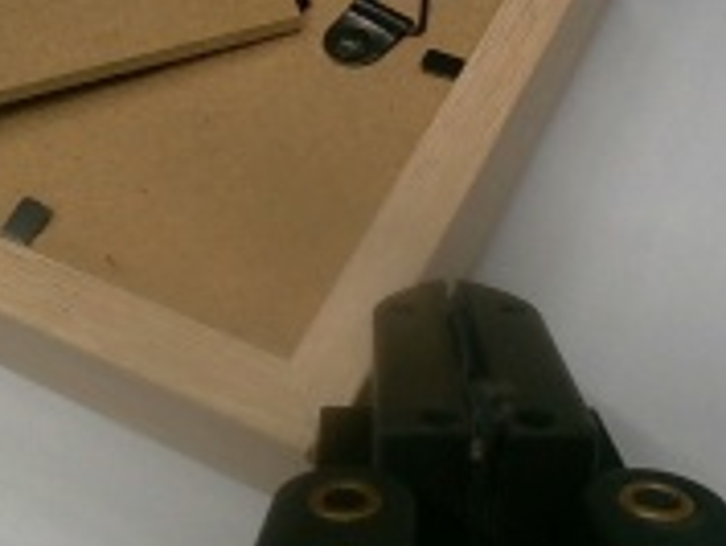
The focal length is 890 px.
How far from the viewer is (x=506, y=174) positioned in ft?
0.44

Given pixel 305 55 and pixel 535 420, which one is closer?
pixel 535 420

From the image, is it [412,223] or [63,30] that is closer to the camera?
[412,223]

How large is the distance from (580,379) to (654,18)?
7.9 cm

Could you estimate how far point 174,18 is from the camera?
14.1 cm

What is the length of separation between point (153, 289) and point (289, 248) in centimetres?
2.2

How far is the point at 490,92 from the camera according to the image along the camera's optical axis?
0.11 m

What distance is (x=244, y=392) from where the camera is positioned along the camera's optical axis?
0.302 feet

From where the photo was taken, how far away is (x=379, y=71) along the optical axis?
0.14m

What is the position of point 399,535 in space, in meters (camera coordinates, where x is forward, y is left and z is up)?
(0.062, -0.003, -0.019)

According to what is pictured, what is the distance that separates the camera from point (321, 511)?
0.07 metres

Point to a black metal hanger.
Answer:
(375, 26)

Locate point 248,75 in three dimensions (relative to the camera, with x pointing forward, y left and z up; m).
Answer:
(0.137, 0.017, 0.030)

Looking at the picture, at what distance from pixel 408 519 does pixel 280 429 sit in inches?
1.11

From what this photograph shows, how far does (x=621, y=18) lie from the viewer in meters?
0.17

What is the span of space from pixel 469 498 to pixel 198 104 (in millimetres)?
84

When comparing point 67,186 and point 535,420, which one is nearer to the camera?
point 535,420

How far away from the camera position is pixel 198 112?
13.3 centimetres
